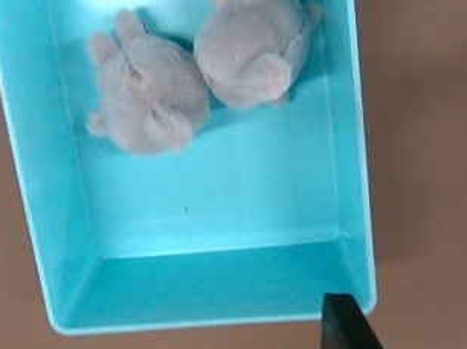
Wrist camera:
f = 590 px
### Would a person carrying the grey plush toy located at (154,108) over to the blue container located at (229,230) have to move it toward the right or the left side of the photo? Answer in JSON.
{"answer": "right"}

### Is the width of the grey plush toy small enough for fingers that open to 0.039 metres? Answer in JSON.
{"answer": false}

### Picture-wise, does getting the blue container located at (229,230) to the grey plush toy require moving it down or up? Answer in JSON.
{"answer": "up"}

